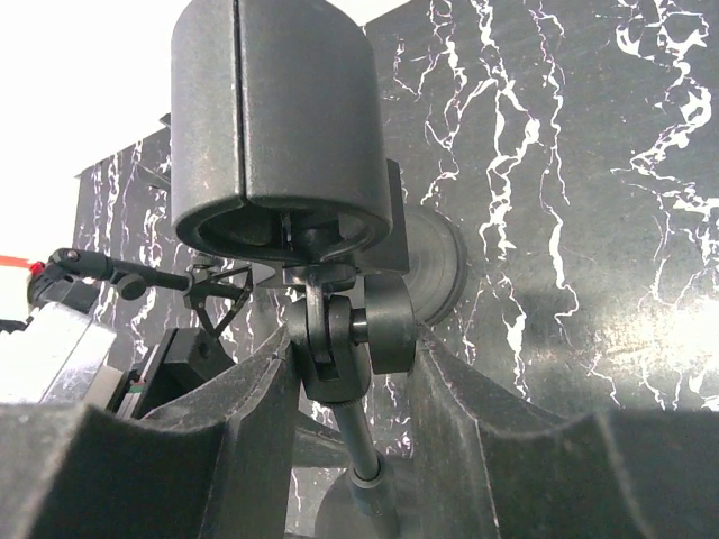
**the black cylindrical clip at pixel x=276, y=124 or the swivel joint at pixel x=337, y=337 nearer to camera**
the black cylindrical clip

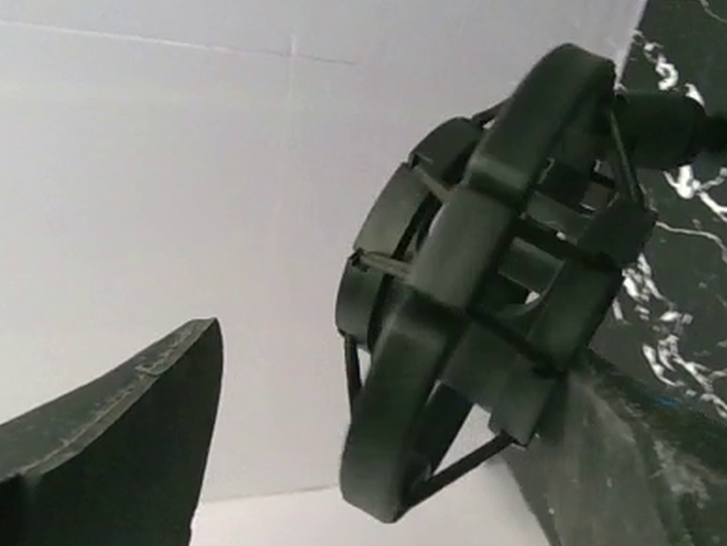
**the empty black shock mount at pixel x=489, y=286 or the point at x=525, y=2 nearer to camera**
the empty black shock mount at pixel x=489, y=286

